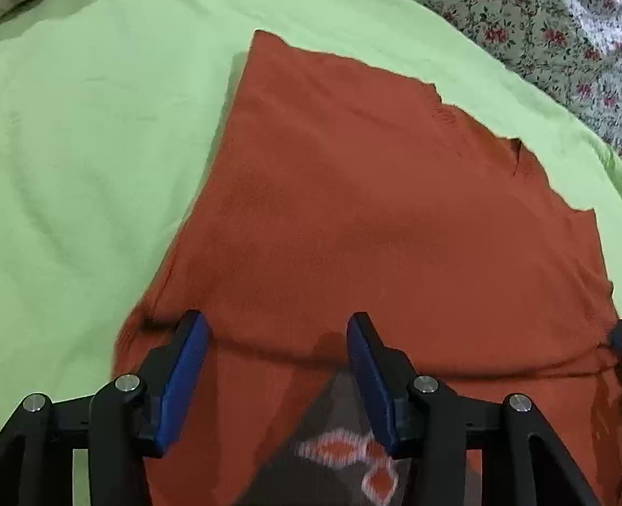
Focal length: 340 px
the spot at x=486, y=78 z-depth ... 39.3 centimetres.
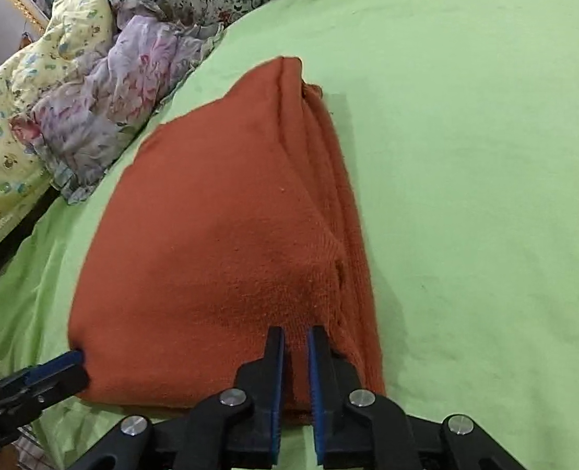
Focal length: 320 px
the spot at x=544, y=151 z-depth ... 12.8 centimetres.
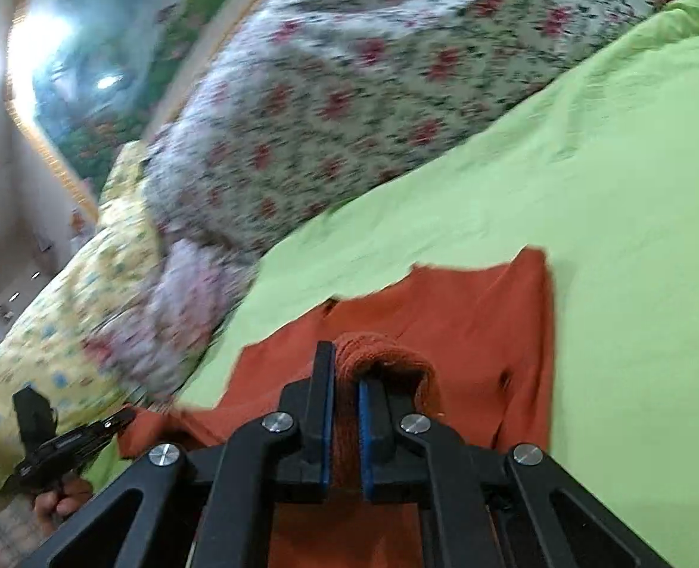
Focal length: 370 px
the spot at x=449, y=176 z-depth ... 48.3 centimetres.
